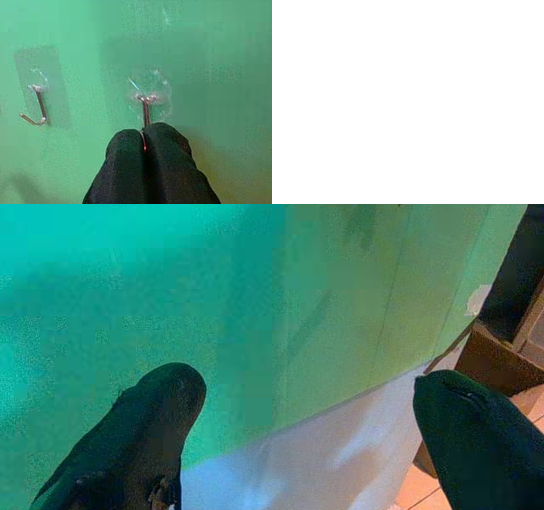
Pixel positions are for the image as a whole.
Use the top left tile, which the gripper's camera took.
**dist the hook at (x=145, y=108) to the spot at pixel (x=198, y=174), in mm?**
That's roughly 49 mm.

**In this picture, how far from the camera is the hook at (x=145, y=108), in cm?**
Maybe 12 cm.

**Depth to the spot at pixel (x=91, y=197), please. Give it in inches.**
I'd say 3 in.

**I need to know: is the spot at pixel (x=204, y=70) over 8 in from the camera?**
Nope.

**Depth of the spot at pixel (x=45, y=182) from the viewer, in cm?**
I'd say 21 cm.

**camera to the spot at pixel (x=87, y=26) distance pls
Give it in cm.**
The spot at pixel (x=87, y=26) sits about 13 cm away.

